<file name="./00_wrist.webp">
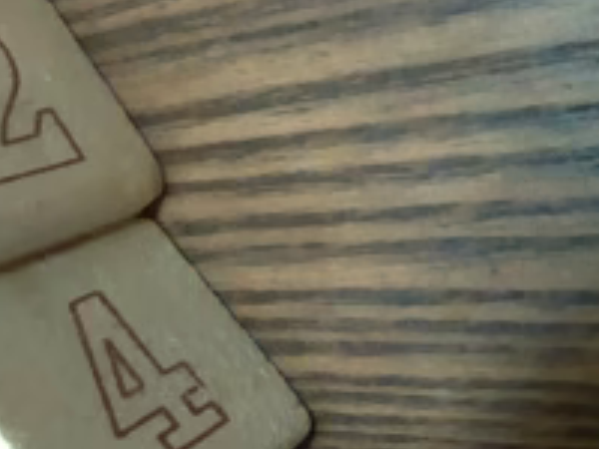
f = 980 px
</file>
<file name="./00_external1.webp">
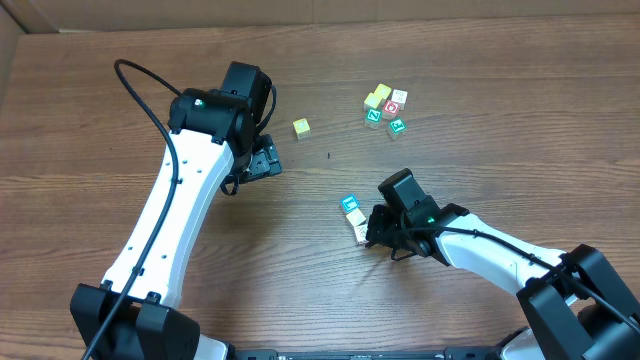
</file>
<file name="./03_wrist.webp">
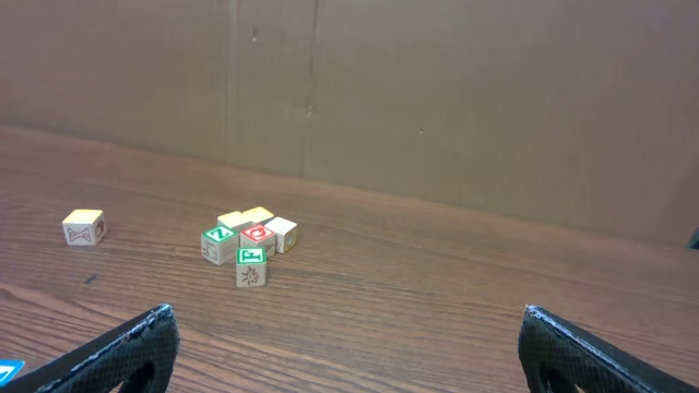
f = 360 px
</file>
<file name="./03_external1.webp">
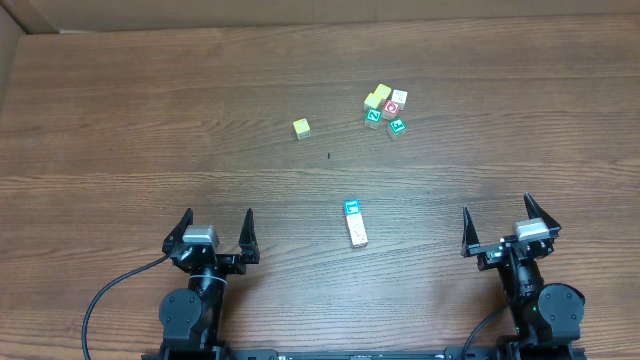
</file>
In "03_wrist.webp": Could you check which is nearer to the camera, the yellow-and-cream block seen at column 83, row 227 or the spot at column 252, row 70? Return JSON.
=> {"value": "yellow-and-cream block seen at column 83, row 227"}
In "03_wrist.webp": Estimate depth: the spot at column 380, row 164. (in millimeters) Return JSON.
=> {"value_mm": 622}
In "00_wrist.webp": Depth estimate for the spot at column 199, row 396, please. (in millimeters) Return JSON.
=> {"value_mm": 95}
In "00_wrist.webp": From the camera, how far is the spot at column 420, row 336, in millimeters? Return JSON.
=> {"value_mm": 93}
